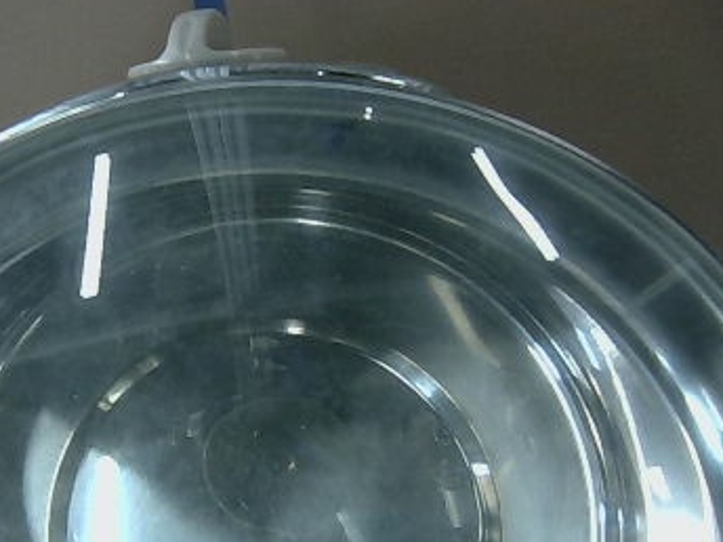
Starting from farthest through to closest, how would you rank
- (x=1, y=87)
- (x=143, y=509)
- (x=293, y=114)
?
(x=1, y=87), (x=143, y=509), (x=293, y=114)

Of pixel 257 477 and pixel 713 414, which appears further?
pixel 257 477

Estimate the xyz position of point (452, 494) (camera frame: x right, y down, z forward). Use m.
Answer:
(0.026, 0.063, 0.274)

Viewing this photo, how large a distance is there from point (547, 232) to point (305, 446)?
105 mm

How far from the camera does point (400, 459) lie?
274mm

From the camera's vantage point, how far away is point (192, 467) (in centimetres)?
26.9

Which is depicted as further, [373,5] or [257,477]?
[373,5]

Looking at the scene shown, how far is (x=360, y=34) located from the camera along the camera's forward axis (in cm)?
31.9

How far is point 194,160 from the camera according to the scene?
198mm

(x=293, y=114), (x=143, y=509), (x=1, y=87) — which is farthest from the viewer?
(x=1, y=87)

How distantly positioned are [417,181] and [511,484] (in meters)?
0.10

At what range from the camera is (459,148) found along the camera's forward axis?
0.20 meters

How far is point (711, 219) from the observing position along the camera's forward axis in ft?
1.08

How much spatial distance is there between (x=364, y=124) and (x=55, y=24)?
0.16 metres

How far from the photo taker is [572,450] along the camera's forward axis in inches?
9.80

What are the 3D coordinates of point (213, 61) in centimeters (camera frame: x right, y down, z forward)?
(-3.2, -4.5, 21.1)

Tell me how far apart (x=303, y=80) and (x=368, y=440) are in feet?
0.39

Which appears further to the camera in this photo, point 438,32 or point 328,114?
point 438,32

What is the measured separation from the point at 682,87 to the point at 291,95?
18.0 centimetres

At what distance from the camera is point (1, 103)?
312mm

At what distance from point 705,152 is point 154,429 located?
196mm

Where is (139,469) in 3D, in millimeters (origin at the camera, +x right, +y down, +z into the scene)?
(-62, 56, 266)

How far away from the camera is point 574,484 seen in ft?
0.83
